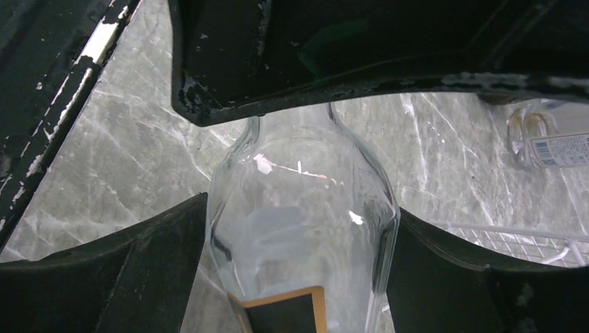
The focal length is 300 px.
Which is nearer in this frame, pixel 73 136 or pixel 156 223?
pixel 156 223

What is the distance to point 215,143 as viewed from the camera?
23.6cm

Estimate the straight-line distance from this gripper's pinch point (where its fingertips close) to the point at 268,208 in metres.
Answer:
0.059

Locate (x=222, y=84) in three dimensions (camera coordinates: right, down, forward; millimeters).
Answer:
(-21, -22, 80)

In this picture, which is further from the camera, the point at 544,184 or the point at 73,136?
the point at 544,184

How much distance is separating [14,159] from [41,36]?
0.080 m

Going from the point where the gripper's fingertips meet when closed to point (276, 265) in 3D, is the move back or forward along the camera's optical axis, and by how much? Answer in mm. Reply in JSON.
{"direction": "back", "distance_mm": 55}

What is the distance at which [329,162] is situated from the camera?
0.097 meters

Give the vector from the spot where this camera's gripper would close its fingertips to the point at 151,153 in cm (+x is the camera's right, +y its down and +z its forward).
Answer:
(-10.1, -2.7, 6.7)

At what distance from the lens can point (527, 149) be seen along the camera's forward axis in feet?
1.285

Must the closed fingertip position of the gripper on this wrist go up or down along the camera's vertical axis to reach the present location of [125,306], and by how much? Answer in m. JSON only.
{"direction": "down", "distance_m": 0.018}

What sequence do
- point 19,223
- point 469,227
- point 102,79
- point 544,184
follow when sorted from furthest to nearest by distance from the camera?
point 544,184 → point 469,227 → point 102,79 → point 19,223

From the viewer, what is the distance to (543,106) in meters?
0.394

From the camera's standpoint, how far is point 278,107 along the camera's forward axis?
77 mm

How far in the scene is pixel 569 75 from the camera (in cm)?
4.1

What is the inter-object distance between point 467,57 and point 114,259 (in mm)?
87

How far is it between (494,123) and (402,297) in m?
0.384

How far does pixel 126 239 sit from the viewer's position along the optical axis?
0.292ft

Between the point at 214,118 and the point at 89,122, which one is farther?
the point at 89,122

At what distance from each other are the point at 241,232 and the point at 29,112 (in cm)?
18.7

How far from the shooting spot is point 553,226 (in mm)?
437

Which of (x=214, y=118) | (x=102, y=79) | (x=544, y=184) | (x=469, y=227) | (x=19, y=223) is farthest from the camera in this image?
(x=544, y=184)

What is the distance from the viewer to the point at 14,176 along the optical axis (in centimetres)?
18.2

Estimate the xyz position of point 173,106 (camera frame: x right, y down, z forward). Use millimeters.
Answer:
(-40, -18, 95)

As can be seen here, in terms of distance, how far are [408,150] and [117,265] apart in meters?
0.300

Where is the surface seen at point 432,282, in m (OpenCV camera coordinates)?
(0.032, 0.028, 0.073)
